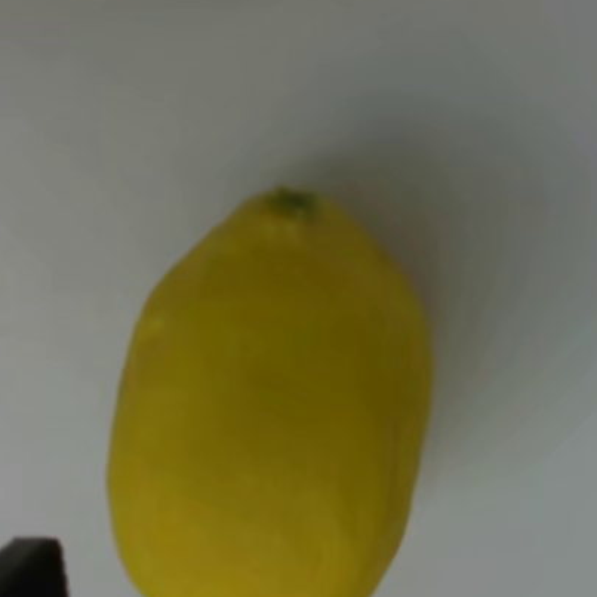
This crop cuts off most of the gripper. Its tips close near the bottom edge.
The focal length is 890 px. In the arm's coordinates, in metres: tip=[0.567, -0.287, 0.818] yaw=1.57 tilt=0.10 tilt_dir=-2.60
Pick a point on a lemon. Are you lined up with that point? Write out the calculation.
Lemon: at (268, 427)
Going straight down, the gripper lands at: (388, 477)
Gap right in the picture ≈ -0.020 m
Gap up in the picture ≈ 0.009 m
Picture right, in the arm's axes = (cos(yaw), sin(yaw)) = (cos(1.57), sin(1.57)) = (0.001, 1.000)
Picture up, in the arm's axes = (-sin(yaw), cos(yaw)) = (-1.000, 0.001)
Move = gap right * picture right + gap up * picture up = -0.020 * (0.001, 1.000) + 0.009 * (-1.000, 0.001) = (-0.009, -0.020) m
Goal = tip + move = (0.567, -0.287) + (-0.009, -0.020) = (0.558, -0.307) m
Distance to move = sqrt((-0.009)^2 + (-0.020)^2) = 0.022 m
Lined up (within 0.02 m)? 0.022 >= 0.02, so no
